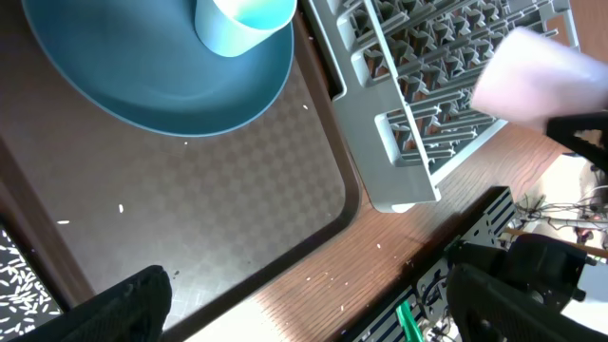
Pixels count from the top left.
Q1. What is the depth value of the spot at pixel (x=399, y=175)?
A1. 35.1cm

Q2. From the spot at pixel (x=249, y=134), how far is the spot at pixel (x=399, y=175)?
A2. 17.3cm

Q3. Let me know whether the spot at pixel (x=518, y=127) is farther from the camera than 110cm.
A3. no

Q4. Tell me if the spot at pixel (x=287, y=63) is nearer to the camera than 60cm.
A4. yes

